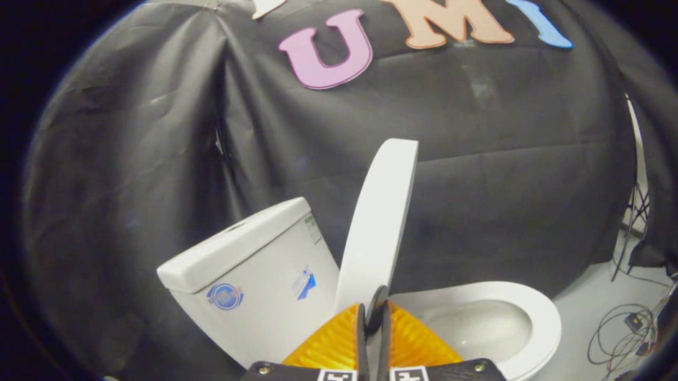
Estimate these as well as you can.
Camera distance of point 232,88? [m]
0.744m
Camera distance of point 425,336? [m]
0.085m
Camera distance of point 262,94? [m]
0.782m
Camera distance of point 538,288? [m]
0.548m
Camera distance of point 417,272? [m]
0.732m
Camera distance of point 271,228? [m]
0.395m
